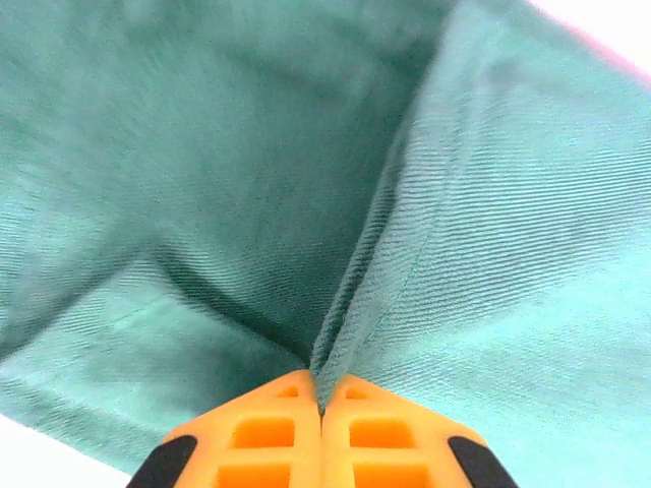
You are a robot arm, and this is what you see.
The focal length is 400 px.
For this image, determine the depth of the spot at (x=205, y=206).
130 mm
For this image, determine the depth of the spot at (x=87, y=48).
126 mm
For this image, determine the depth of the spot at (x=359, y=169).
138 mm
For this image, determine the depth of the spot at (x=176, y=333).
127 mm
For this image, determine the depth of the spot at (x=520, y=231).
124 mm
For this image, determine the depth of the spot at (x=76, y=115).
127 mm
